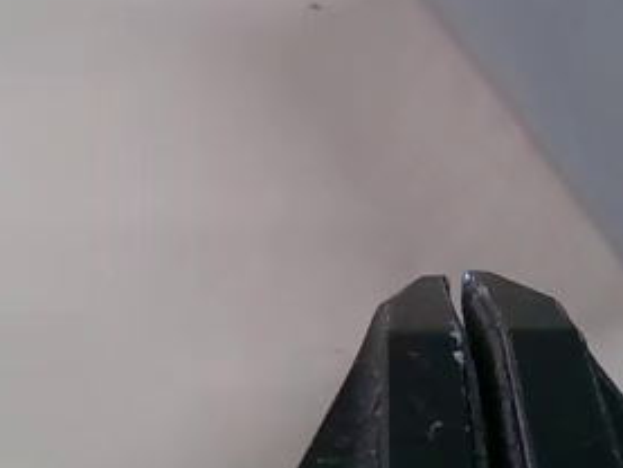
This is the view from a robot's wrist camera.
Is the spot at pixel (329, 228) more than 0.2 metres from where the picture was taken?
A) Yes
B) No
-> B) No
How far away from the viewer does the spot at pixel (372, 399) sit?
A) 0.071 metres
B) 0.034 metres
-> A) 0.071 metres
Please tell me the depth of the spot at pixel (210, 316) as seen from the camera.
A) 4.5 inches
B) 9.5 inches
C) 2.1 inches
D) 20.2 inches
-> A) 4.5 inches
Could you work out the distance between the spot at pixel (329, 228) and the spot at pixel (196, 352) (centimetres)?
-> 2.5 centimetres
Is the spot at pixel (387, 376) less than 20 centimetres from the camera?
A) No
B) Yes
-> B) Yes
